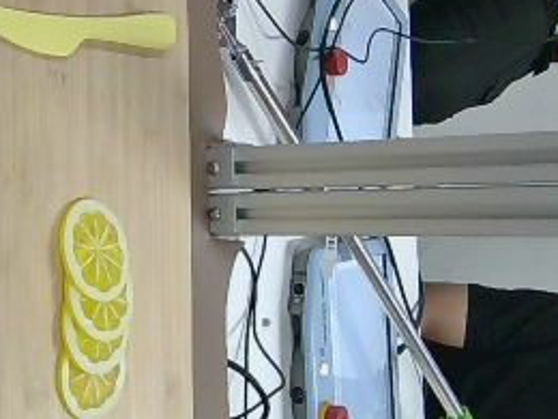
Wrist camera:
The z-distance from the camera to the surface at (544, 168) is 60.1 cm.
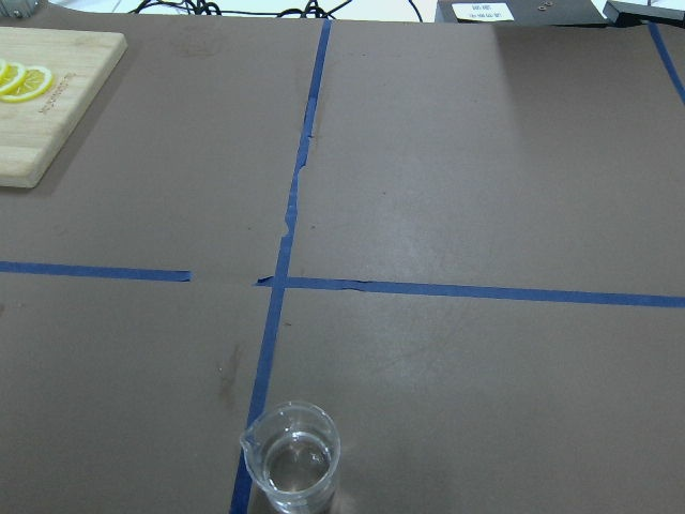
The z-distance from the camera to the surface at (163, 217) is 43.0 cm.
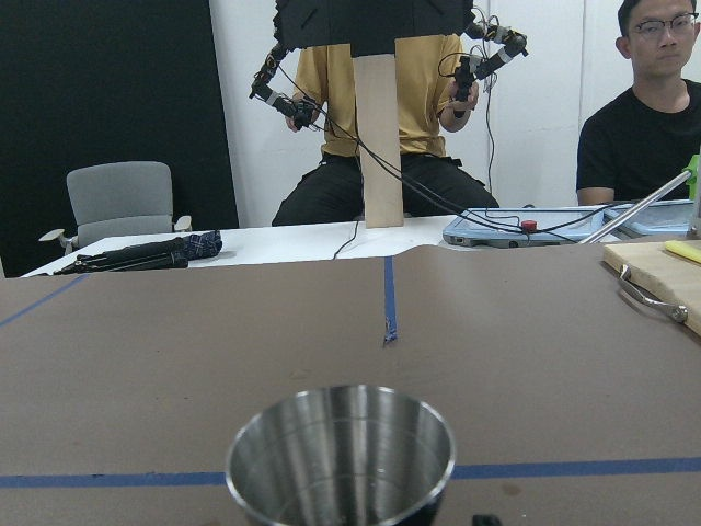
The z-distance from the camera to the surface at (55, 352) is 45.1 cm.
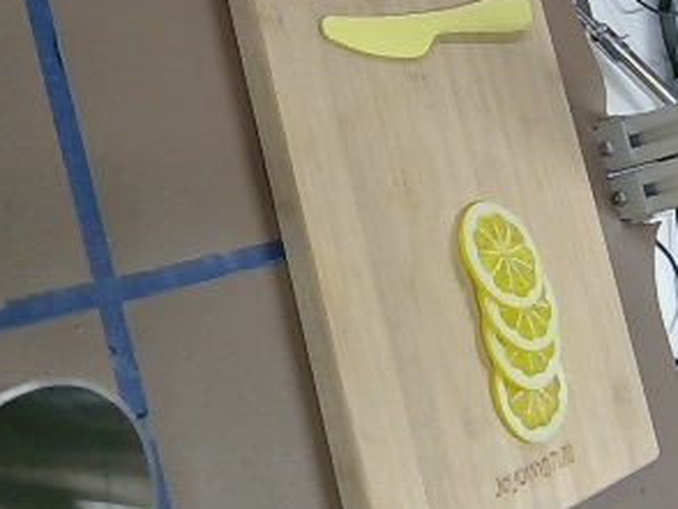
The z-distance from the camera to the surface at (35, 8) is 41.6 cm.
